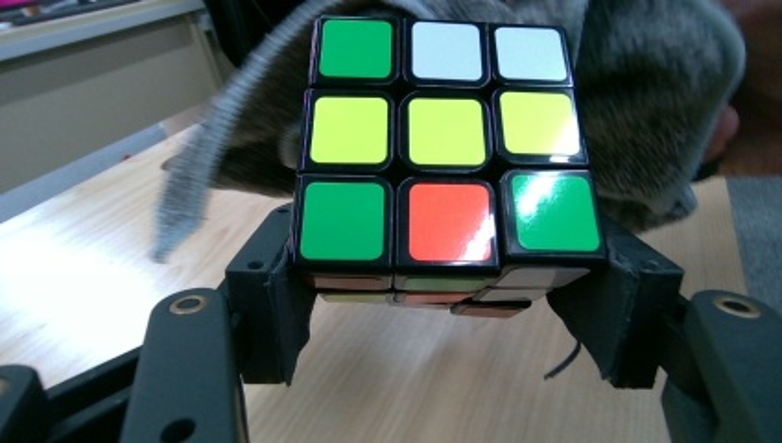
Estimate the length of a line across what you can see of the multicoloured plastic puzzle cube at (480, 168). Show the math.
Physical size ≈ 5.8 cm
Edge pixels: (301, 159), (589, 175)
Apparent size = sqrt((589 - 301)^2 + (175 - 159)^2) = 288 px
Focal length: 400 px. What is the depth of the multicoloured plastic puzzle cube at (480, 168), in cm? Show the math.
Depth = focal length * physical size / apparent size = 400 * 5.8 / 288 = 8.1 cm
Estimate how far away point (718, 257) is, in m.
0.244
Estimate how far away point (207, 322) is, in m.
0.067
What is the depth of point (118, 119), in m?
1.477
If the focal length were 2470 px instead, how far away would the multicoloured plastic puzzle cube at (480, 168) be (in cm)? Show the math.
Depth = focal length * physical size / apparent size = 2470 * 5.8 / 288 = 49.7 cm
